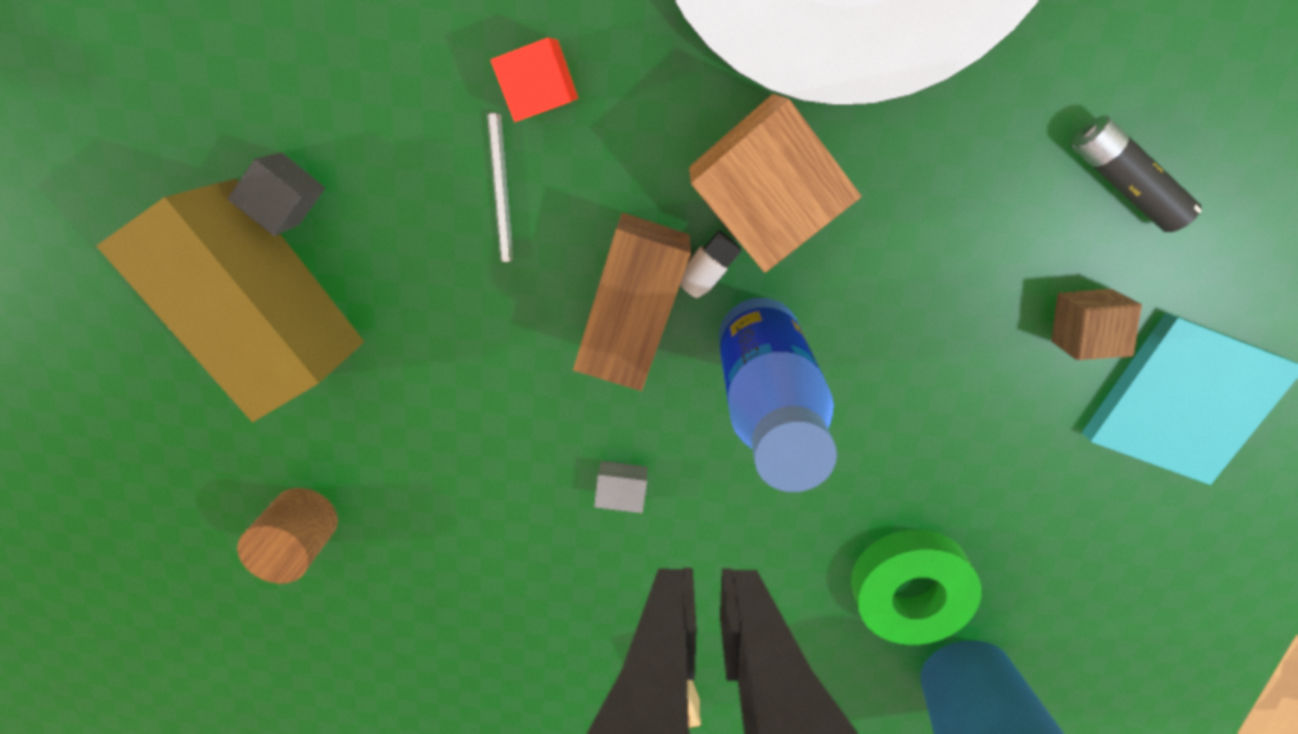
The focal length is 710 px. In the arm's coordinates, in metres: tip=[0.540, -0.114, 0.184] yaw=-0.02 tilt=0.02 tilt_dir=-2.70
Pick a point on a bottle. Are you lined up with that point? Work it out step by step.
Bottle: at (776, 395)
Spot straight below the gripper: (688, 276)
Gap right in the image ≈ 0.034 m
Gap up in the image ≈ -0.021 m
Image right, in the arm's axes = (cos(yaw), sin(yaw)) = (cos(-0.02), sin(-0.02)) = (1.000, -0.020)
Image up, in the arm's axes = (-sin(yaw), cos(yaw)) = (0.020, 1.000)
Move = gap right × image right + gap up × image up = 0.034 × (1.000, -0.020) + (-0.021) × (0.020, 1.000) = (0.034, -0.022) m
Goal = tip + move = (0.540, -0.114) + (0.034, -0.022) = (0.574, -0.136) m
Distance to move = √(0.034² + (-0.022)²) = 0.040 m
Lined up (within 0.02 m)? 0.040 ≥ 0.02, so no
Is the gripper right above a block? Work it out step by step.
Block: at (632, 302)
Spot straight below the gripper: (688, 276)
Gap right in the image ≈ -0.026 m
Gap up in the image ≈ -0.006 m
Image right, in the arm's axes = (cos(yaw), sin(yaw)) = (cos(-0.02), sin(-0.02)) = (1.000, -0.020)
Image up, in the arm's axes = (-sin(yaw), cos(yaw)) = (0.020, 1.000)
Move = gap right × image right + gap up × image up = -0.026 × (1.000, -0.020) + (-0.006) × (0.020, 1.000) = (-0.026, -0.005) m
Goal = tip + move = (0.540, -0.114) + (-0.026, -0.005) = (0.514, -0.119) m
Distance to move = √((-0.026)² + (-0.005)²) = 0.026 m
Lined up (within 0.02 m)? 0.026 ≥ 0.02, so no
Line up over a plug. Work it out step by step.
Plug: at (709, 263)
Spot straight below the gripper: (688, 276)
Gap right in the image ≈ 0.011 m
Gap up in the image ≈ 0.007 m
Image right, in the arm's axes = (cos(yaw), sin(yaw)) = (cos(-0.02), sin(-0.02)) = (1.000, -0.020)
Image up, in the arm's axes = (-sin(yaw), cos(yaw)) = (0.020, 1.000)
Move = gap right × image right + gap up × image up = 0.011 × (1.000, -0.020) + 0.007 × (0.020, 1.000) = (0.011, 0.007) m
Goal = tip + move = (0.540, -0.114) + (0.011, 0.007) = (0.551, -0.107) m
Distance to move = √(0.011² + 0.007²) = 0.013 m
Lined up before the move (within 0.02 m)? 0.013 < 0.02, so yes
